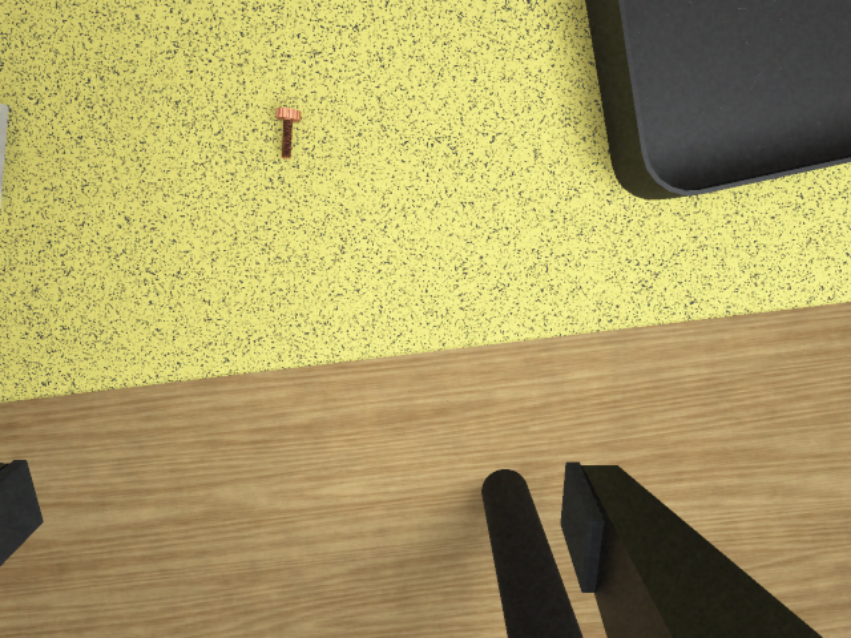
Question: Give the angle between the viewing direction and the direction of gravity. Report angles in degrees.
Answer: 9 deg

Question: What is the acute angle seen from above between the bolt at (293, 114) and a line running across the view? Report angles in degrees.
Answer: 85 deg

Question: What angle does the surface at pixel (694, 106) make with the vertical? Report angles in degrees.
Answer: 90 deg

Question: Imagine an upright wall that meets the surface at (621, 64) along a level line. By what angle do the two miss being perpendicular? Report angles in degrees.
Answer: 89 deg

